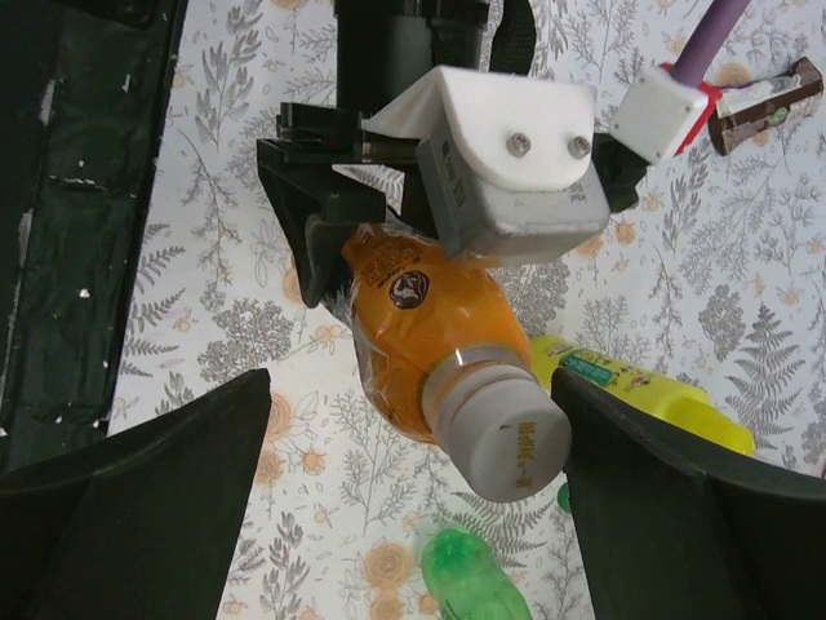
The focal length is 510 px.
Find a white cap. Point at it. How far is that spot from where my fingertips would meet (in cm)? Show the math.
Where the fingertips would meet: pixel (408, 381), depth ≈ 14.9 cm
White cap: pixel (503, 433), depth ≈ 11.0 cm
Forward = object depth - fingertip depth = 11.0 - 14.9 = -3.9 cm
Right of the fingertips ≈ 2.1 cm
Down from the fingertips ≈ 0.6 cm
Straight-line distance = √(forward² + right² + down²) = √((-3.9)² + 2.1² + 0.6²) = 4.5 cm
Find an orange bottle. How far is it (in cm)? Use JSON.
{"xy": [443, 348], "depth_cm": 13.6}
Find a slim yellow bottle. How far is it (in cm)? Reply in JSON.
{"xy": [666, 399], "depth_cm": 28.5}
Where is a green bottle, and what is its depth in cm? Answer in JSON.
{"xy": [471, 588], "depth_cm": 36.6}
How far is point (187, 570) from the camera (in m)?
0.10
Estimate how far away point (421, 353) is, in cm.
13.8
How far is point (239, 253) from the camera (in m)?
0.38
